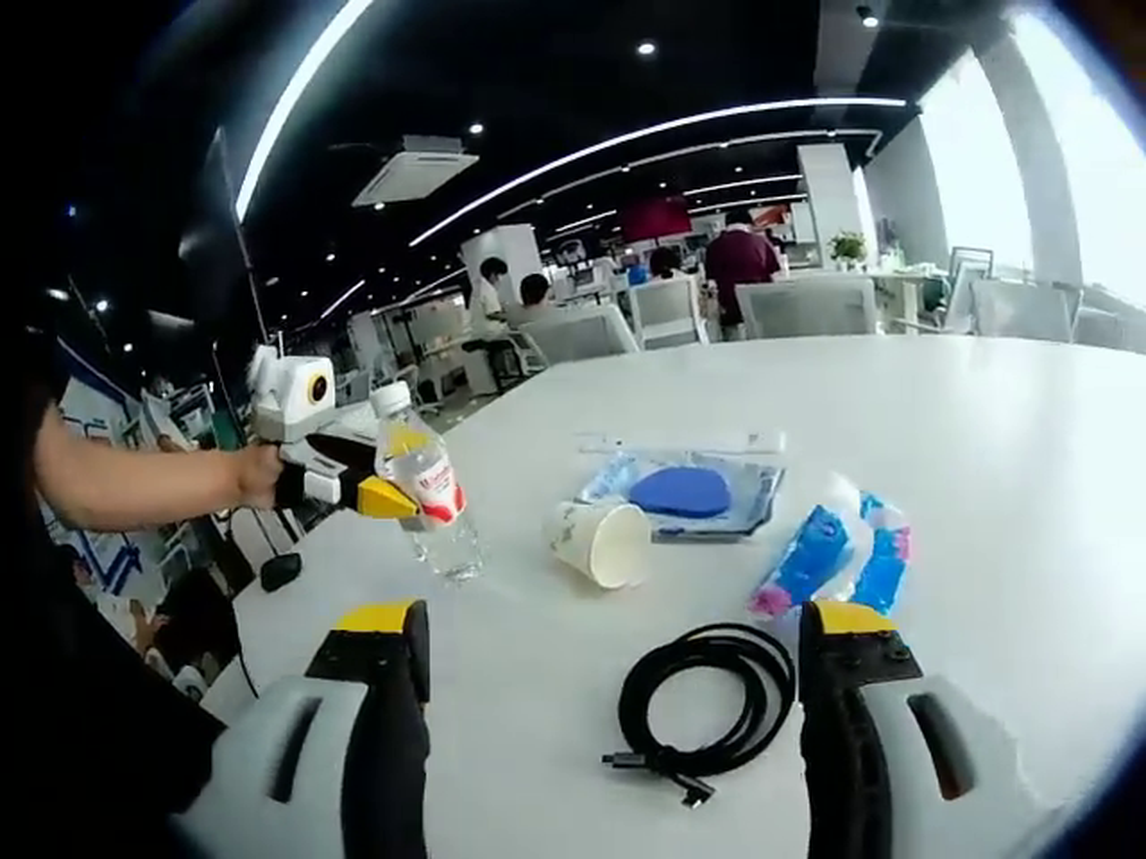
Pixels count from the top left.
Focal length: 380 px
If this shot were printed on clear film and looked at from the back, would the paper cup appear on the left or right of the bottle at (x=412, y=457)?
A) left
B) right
A) left

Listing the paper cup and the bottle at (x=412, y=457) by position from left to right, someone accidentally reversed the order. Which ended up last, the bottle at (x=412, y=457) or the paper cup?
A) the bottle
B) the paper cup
A) the bottle

